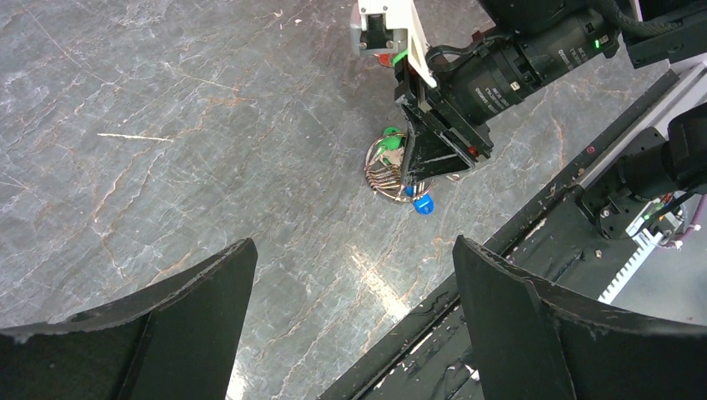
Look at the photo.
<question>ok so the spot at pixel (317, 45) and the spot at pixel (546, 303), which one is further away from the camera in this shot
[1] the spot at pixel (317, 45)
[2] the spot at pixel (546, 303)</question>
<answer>1</answer>
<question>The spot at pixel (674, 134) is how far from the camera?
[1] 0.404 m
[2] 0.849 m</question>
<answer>1</answer>
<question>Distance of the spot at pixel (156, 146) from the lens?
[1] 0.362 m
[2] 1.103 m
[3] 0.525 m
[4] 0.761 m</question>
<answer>1</answer>
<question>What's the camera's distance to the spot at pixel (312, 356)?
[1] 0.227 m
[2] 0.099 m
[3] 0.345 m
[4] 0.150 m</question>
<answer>3</answer>
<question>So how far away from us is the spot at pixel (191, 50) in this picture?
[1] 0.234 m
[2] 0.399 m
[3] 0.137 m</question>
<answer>2</answer>
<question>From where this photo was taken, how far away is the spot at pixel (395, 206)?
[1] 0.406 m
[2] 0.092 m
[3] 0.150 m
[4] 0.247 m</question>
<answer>1</answer>
